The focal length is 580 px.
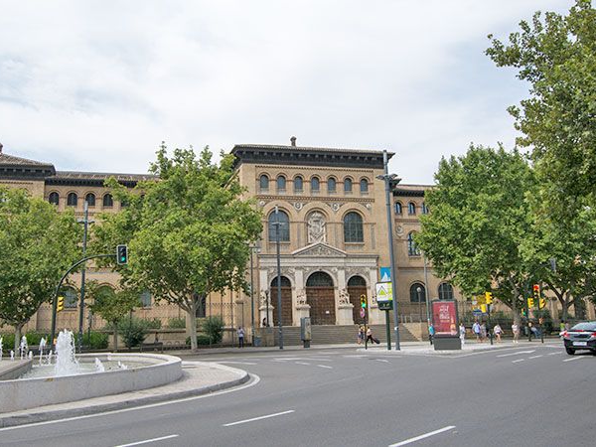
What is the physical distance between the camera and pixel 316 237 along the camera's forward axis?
47.6m

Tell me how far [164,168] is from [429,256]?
20.2 m

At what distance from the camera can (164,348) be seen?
38.7 metres

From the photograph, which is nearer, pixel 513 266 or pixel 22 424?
pixel 22 424

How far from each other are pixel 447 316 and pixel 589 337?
7.44 metres

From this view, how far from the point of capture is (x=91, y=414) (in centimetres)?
1099

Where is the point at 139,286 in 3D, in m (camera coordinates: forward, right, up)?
(34.84, -9.60, -3.82)

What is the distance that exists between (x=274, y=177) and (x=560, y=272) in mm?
22688

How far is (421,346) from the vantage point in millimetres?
34688

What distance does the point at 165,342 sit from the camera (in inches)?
1613

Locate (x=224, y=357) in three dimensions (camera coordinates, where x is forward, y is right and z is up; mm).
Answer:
(30182, -3821, -6983)

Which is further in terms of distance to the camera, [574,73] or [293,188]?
[293,188]

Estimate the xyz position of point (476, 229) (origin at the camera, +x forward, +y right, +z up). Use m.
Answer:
(38.73, 11.83, -0.43)

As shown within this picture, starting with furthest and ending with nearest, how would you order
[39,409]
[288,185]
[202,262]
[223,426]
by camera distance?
[288,185], [202,262], [39,409], [223,426]

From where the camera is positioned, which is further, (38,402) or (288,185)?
(288,185)

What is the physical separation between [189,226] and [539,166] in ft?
67.5

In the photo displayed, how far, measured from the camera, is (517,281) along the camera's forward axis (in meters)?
41.2

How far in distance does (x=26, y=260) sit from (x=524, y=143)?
28.5 m

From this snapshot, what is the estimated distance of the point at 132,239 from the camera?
32.8 m

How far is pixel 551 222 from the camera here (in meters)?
19.2

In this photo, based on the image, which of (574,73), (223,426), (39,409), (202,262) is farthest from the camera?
(202,262)

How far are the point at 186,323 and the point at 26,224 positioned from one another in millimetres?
13539

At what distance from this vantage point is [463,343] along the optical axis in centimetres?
3629
